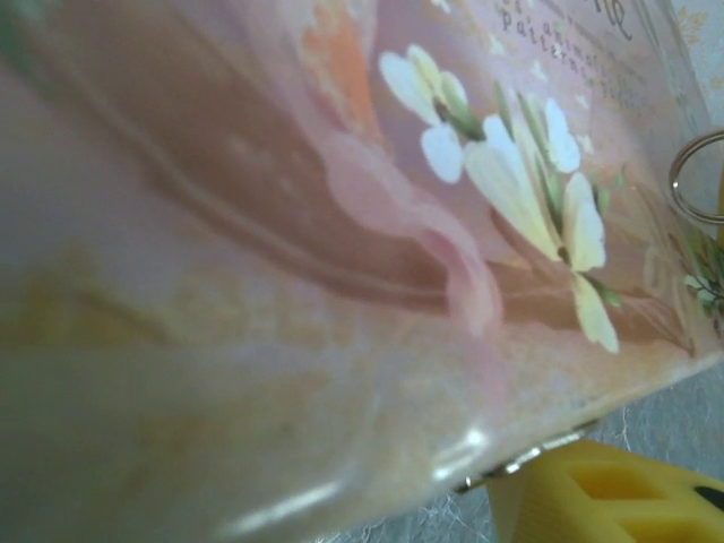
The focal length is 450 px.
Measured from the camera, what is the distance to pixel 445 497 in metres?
0.141

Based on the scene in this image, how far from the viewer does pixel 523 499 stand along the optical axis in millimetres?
69

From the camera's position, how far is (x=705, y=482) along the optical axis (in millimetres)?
66

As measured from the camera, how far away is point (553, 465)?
0.229ft

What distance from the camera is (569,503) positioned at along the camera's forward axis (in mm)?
60

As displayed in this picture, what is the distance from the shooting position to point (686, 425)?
291 millimetres

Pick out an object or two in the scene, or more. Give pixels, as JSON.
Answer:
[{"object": "metal key ring", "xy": [696, 175]}]

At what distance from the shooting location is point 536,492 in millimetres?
64

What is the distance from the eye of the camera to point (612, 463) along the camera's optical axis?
70mm

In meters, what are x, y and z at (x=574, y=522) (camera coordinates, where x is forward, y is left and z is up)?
(0.056, -0.028, -0.032)

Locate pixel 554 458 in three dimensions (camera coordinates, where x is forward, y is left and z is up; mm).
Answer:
(72, -32, -30)
